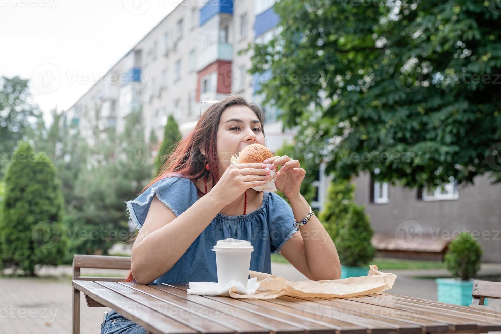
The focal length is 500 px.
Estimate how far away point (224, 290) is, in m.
1.910
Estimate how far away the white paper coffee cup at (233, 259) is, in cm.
190.1
